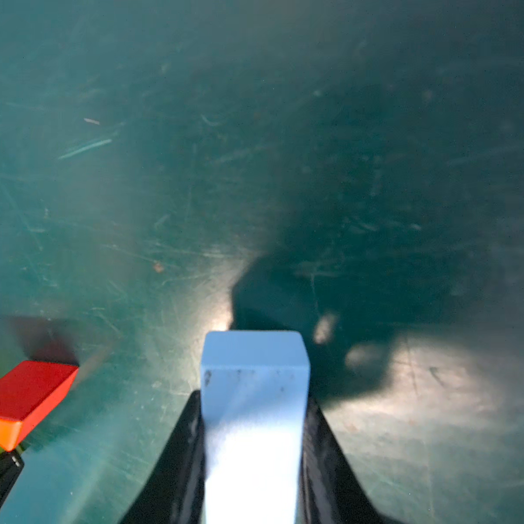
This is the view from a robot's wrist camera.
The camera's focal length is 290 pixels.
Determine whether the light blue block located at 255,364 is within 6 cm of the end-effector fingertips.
yes
